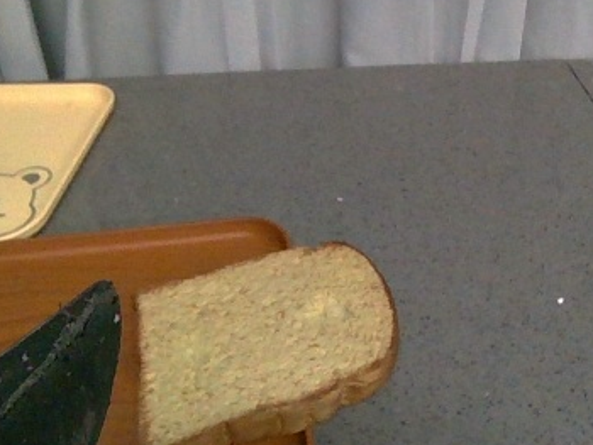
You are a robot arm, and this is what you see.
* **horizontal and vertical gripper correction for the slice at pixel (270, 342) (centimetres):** 4.8 left / 19.9 down
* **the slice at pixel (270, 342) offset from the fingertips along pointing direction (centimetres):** 18.5
